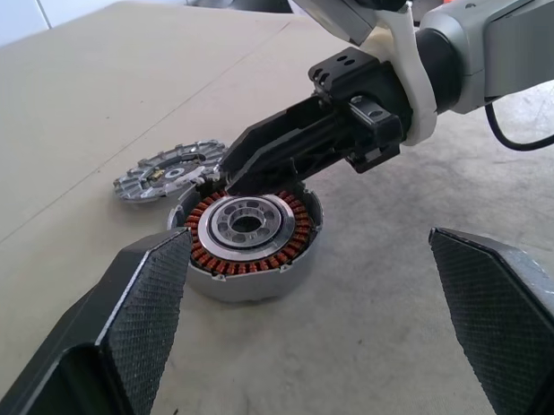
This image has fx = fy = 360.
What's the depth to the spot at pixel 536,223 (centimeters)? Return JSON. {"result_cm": 23}
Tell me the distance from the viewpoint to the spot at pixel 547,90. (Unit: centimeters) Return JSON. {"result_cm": 36}
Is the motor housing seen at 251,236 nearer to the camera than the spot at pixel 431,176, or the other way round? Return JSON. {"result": "motor housing seen at 251,236"}
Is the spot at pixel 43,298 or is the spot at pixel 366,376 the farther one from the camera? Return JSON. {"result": "spot at pixel 43,298"}
